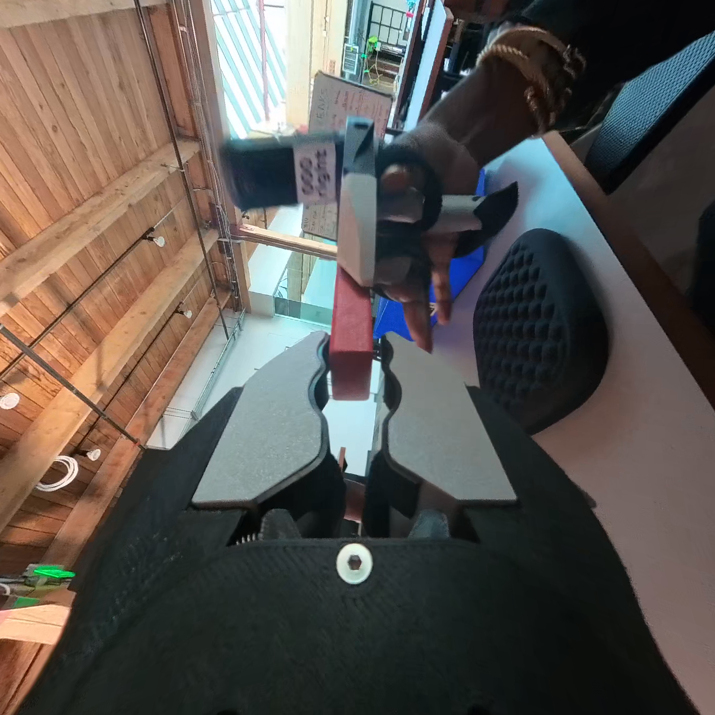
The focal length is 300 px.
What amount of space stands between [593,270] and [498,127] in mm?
124

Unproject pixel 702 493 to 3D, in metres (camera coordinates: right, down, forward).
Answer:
(0.145, 0.057, 0.126)

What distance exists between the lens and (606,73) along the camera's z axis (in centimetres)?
20.4

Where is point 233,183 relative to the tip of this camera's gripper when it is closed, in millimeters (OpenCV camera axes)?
(-85, -110, 63)

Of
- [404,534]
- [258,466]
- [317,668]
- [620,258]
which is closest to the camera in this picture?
[317,668]

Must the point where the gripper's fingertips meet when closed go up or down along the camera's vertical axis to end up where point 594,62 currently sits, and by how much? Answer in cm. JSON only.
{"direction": "up", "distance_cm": 18.6}

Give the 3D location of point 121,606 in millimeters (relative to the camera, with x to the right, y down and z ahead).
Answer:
(-37, 40, 48)

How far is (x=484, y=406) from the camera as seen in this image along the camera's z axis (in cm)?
8.6

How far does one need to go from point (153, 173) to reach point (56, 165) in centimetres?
92.5

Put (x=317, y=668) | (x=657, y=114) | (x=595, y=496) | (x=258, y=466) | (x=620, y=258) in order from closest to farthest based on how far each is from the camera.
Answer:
(x=317, y=668) → (x=258, y=466) → (x=595, y=496) → (x=620, y=258) → (x=657, y=114)

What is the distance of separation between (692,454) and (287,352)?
181 mm

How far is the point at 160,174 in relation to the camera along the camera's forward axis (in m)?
3.274

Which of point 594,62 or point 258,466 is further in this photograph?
point 594,62

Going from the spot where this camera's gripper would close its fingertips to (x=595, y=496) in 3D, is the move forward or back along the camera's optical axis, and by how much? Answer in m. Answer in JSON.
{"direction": "forward", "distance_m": 0.029}

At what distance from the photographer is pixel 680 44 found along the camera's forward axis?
19.8 cm

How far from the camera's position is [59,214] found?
101.61 inches

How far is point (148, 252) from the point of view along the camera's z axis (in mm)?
3738

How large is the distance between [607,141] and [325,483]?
1.396 feet

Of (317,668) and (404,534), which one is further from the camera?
(404,534)

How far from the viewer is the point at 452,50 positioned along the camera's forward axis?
1.897 metres

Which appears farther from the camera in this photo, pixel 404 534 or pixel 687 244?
pixel 404 534

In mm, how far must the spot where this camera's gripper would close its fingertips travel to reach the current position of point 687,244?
310

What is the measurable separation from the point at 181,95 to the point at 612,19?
4.888m

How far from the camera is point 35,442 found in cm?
265.1

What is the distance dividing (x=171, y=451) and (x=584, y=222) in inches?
11.71

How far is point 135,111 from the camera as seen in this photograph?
310.2 cm

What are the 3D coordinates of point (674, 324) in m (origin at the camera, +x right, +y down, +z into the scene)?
(0.167, -0.018, 0.158)
